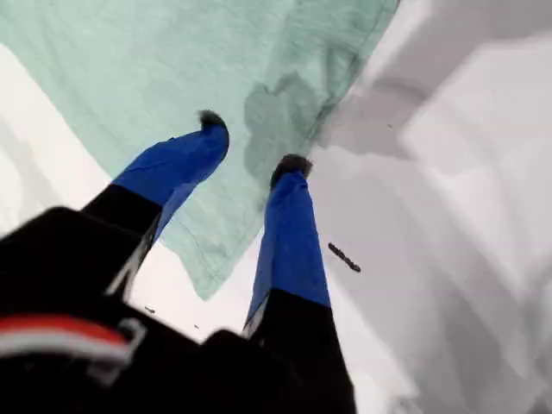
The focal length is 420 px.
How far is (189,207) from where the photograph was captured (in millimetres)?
312

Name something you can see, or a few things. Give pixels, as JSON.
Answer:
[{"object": "cloth", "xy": [129, 60]}, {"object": "small dark scrap", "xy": [343, 257]}]

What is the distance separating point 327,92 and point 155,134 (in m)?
0.16

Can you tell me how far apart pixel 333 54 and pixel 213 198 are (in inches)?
5.21

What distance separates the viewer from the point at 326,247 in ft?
0.76

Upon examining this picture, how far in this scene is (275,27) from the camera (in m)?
0.22

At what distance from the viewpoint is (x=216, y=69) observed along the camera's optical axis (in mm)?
256

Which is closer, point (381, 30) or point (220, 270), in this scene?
point (381, 30)

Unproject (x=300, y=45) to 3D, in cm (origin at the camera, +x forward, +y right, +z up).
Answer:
(21.0, 1.3, 8.0)

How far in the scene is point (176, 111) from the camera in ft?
0.97

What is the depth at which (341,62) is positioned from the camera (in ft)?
0.65

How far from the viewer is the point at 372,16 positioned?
0.597 ft

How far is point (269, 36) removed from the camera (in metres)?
0.22

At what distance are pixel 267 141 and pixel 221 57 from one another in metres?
0.06

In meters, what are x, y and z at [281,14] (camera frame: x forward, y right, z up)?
(0.213, 0.004, 0.096)

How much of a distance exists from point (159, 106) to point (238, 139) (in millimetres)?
82

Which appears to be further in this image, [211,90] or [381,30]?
[211,90]
